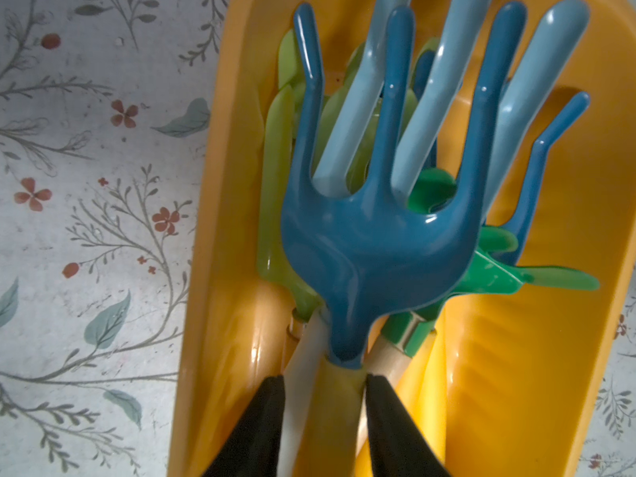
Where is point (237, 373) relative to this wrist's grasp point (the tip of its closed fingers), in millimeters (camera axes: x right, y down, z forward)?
(-42, 13, 40)

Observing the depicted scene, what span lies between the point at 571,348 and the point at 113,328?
218 millimetres

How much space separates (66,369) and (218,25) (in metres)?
0.178

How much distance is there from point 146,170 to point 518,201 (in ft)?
0.607

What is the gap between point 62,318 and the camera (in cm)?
13.5

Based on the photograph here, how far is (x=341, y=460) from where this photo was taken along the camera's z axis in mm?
85

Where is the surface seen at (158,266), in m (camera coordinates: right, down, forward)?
(-0.082, 0.014, 0.139)

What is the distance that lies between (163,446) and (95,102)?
171 mm

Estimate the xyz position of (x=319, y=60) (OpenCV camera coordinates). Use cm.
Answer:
(0.1, -6.5, 10.4)

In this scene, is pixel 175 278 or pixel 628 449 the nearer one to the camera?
pixel 175 278

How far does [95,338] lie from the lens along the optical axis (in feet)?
0.454

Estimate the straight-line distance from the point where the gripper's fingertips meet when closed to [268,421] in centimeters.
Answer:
2.7

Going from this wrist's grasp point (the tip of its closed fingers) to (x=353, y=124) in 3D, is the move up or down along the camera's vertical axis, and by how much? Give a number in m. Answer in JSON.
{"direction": "up", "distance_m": 0.092}

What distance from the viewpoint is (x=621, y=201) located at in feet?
0.343

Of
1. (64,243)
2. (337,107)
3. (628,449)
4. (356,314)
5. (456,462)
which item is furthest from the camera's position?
(628,449)

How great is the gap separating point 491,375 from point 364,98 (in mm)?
153

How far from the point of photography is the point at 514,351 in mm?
138

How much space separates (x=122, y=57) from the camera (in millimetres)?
125

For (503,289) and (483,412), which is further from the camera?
(483,412)

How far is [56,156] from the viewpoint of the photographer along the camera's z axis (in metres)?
0.126

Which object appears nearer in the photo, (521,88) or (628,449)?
(521,88)

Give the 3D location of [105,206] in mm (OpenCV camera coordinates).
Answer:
(-103, -15, 131)

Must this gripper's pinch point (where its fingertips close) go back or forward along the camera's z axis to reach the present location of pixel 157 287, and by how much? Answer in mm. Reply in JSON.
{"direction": "forward", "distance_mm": 45}

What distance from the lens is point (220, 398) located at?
0.117 meters

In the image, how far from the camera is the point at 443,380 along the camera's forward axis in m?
0.150

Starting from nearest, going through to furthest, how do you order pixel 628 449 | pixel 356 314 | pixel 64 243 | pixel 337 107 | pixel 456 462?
pixel 356 314
pixel 337 107
pixel 64 243
pixel 456 462
pixel 628 449
